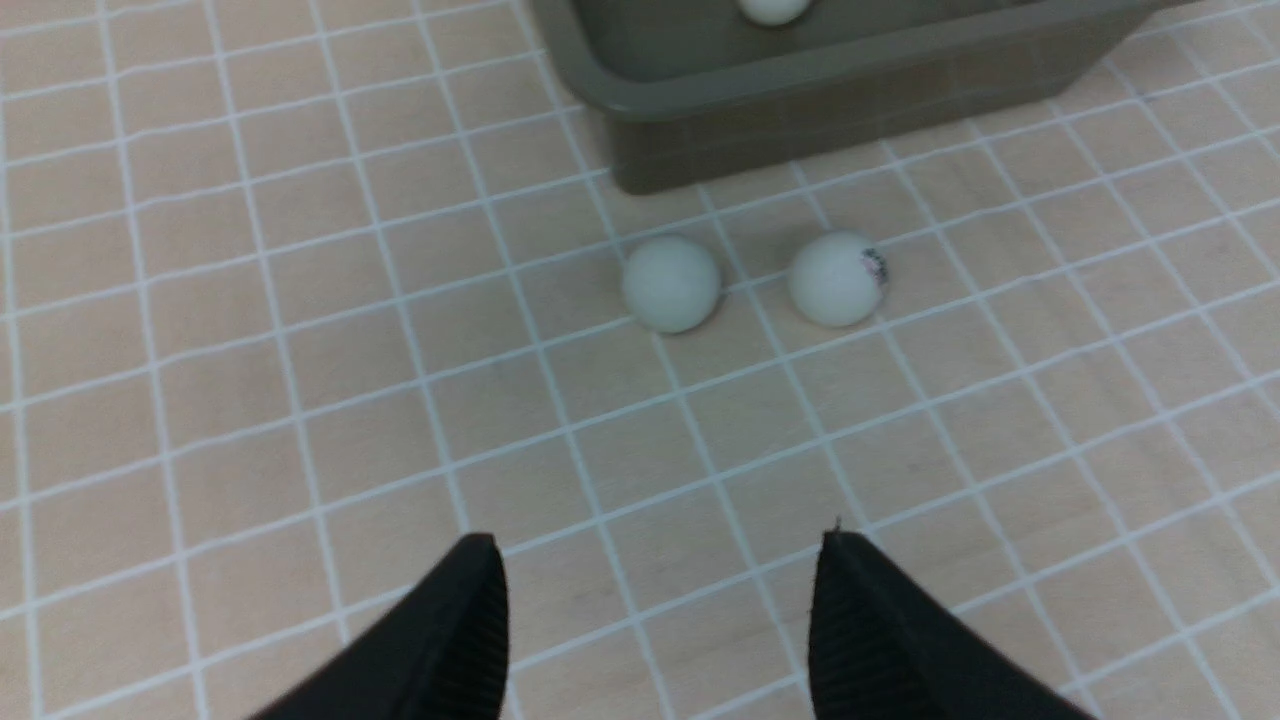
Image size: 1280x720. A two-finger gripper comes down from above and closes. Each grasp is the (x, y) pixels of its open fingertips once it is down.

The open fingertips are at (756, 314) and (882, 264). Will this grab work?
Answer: Yes

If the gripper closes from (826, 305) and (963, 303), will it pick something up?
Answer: No

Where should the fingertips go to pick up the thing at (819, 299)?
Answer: [[762, 268], [894, 329]]

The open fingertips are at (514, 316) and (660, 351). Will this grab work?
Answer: No

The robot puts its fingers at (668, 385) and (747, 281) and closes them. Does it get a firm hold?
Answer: No

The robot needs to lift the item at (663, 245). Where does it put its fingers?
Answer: [[595, 286], [738, 315]]

